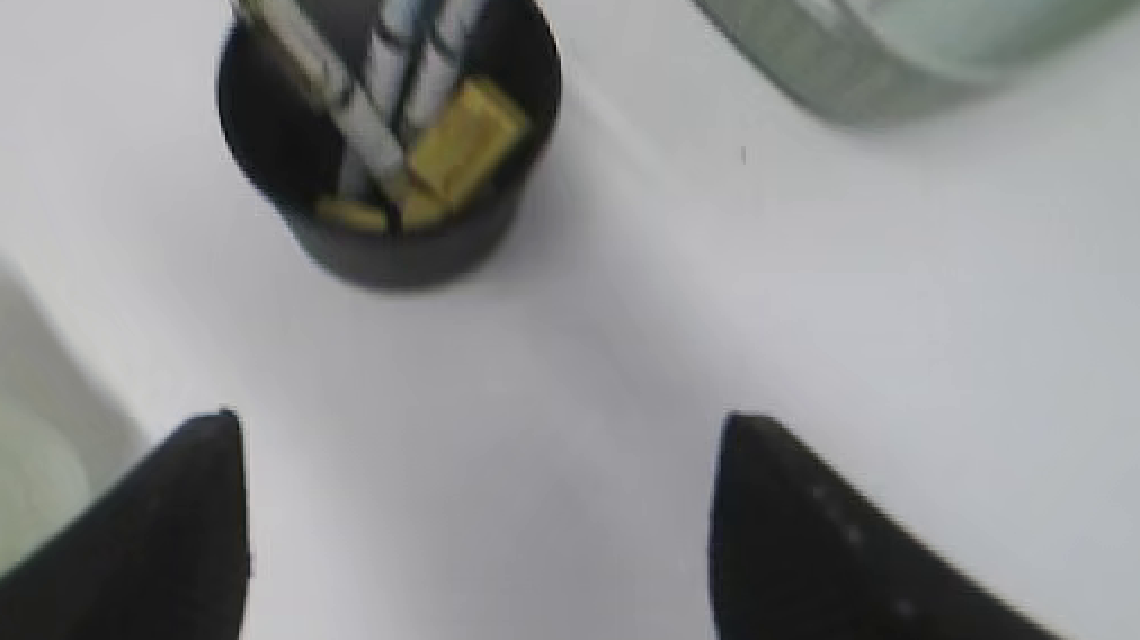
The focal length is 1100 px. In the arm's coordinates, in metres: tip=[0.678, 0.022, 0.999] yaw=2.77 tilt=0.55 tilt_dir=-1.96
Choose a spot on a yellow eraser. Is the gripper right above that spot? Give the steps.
Yellow eraser: pixel (474, 136)
Spot straight below the gripper: (457, 444)
Error right in the image ≈ 0.003 m
Error up in the image ≈ 0.083 m
Image right, in the arm's axes = (cos(yaw), sin(yaw)) = (cos(2.77), sin(2.77)) = (-0.932, 0.363)
Image up, in the arm's axes = (-sin(yaw), cos(yaw)) = (-0.363, -0.932)
Move = error right × image right + error up × image up = 0.003 × (-0.932, 0.363) + 0.083 × (-0.363, -0.932) = (-0.033, -0.076) m
Goal = tip + move = (0.678, 0.022) + (-0.033, -0.076) = (0.645, -0.054) m
Distance to move = √((-0.033)² + (-0.076)²) = 0.083 m
Lined up (within 0.02 m)? 0.083 ≥ 0.02, so no
